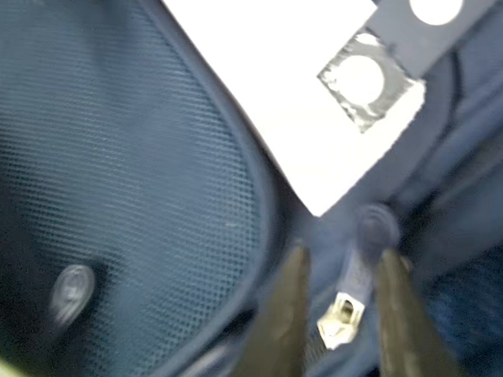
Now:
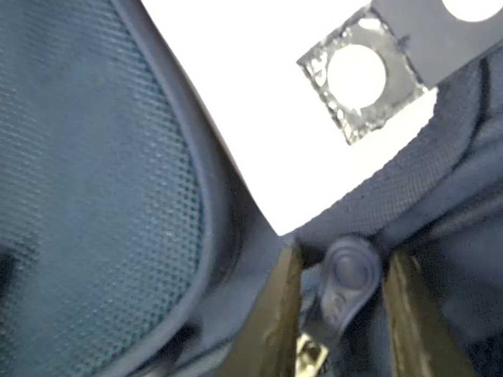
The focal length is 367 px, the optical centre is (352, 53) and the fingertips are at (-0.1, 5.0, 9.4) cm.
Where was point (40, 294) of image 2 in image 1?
[131, 288]
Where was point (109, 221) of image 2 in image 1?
[183, 220]
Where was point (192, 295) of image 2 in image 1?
[254, 269]
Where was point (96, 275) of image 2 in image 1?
[175, 264]
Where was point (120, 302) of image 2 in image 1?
[195, 283]
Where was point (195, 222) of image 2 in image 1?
[253, 209]
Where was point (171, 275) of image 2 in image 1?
[234, 254]
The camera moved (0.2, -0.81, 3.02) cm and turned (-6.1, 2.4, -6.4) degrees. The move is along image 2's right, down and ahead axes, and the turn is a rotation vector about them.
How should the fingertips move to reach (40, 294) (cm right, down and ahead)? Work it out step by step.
Same point in image 1: (131, 288)
Lens distortion: small
Corrected for the turn = (131, 288) rotated by (6.1, -2.4, 6.4) degrees = (101, 216)
Shift in y = 216 - 294 = -78 px
Pixels from centre = 216 - 53 = 163 px
Depth = (focal length * move down - pixels from centre * move ahead) / shift = (367 * (-0.81) - 163 * 3.02) / (-78) = (-297.27 - 492.26) / (-78) = -789.53 / (-78) = 10.1 cm
Right of the camera ≈ -8.6 cm
Down from the camera ≈ 6.2 cm
Offset = (right, down, depth) - fingertips = (-8.6, 6.2, 10.1) - (-0.1, 5.0, 9.4) = (-8.5, 1.2, 0.7) cm
Is that point where the fingertips would close? no
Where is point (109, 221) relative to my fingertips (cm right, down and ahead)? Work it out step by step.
Same point in image 1: (183, 220)
Lens distortion: small
Corrected for the turn = (183, 220) rotated by (6.1, -2.4, 6.4) degrees = (156, 158)
Shift in y = 158 - 221 = -63 px
Pixels from centre = 158 - 53 = 105 px
Depth = (focal length * move down - pixels from centre * move ahead) / shift = (367 * (-0.81) - 105 * 3.02) / (-63) = (-297.27 - 317.1) / (-63) = -614.37 / (-63) = 9.8 cm
Right of the camera ≈ -6.5 cm
Down from the camera ≈ 4.2 cm
Offset = (right, down, depth) - fingertips = (-6.5, 4.2, 9.8) - (-0.1, 5.0, 9.4) = (-6.4, -0.8, 0.4) cm
Is that point where the fingertips would close? no
